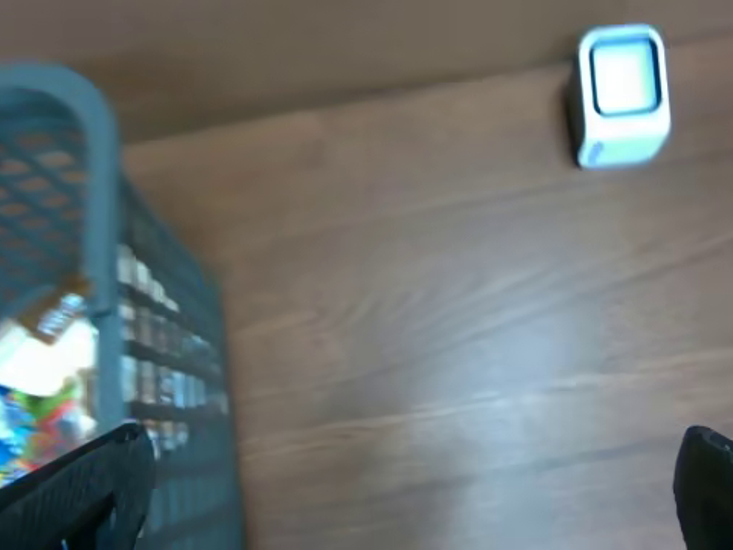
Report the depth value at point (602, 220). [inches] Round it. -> 21
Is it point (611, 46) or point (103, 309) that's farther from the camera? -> point (611, 46)
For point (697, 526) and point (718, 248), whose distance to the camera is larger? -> point (718, 248)
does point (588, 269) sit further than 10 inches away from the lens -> Yep.
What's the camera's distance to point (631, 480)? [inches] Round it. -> 18
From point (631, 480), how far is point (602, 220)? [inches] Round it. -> 11
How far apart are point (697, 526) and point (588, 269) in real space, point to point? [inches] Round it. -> 19
